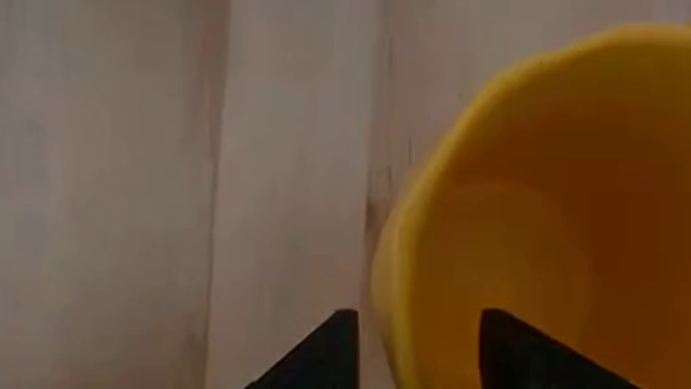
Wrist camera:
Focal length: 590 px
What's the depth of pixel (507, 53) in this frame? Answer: 197mm.
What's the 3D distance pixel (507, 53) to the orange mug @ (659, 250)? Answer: 87mm.
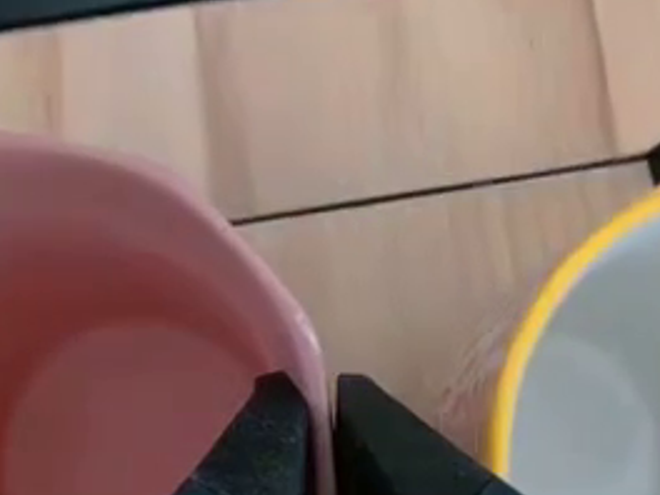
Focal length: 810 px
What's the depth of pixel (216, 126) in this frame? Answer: 270mm.
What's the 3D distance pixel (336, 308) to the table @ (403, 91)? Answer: 96mm.
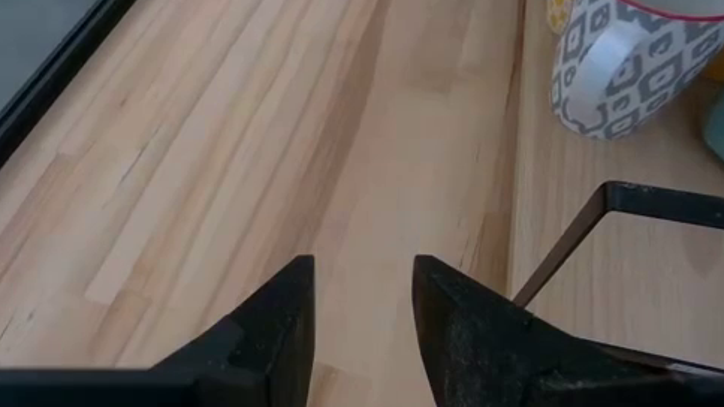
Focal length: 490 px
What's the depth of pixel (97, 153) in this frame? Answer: 387mm.
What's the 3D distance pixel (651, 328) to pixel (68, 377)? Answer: 301mm.
